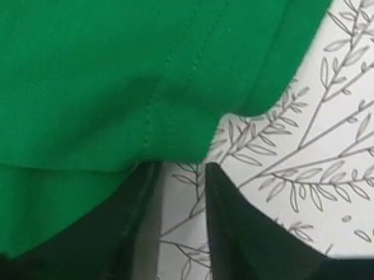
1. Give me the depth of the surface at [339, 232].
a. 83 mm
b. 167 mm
b. 167 mm
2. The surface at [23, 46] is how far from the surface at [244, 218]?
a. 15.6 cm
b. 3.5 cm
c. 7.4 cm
c. 7.4 cm
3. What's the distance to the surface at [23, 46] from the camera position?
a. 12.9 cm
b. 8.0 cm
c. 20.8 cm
a. 12.9 cm
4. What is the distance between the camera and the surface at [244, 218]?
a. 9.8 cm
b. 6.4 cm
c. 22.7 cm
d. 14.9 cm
a. 9.8 cm
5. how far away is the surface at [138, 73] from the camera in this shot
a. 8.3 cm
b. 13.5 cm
b. 13.5 cm
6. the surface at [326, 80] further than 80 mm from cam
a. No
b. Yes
b. Yes
